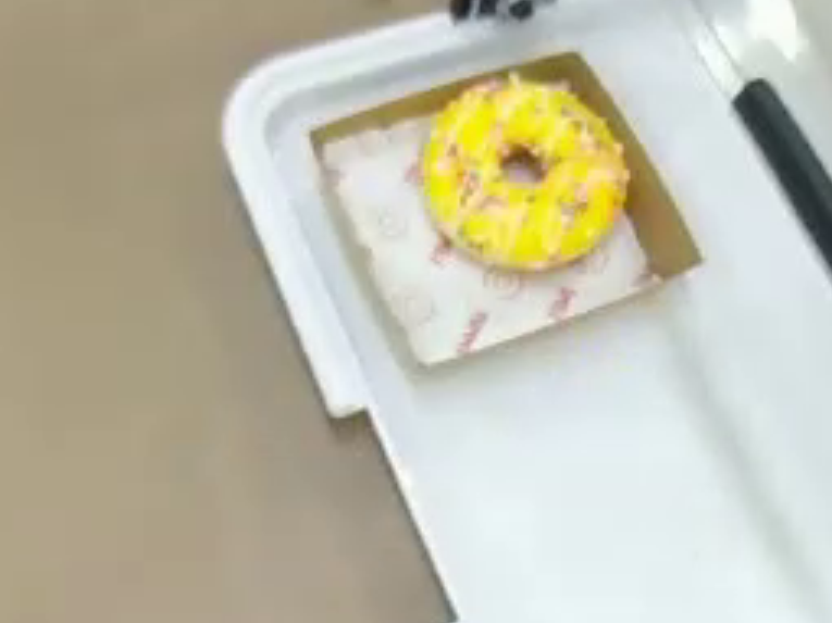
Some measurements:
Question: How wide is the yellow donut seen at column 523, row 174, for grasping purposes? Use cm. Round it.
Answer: 9

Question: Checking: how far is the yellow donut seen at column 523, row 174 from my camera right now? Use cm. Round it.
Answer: 55

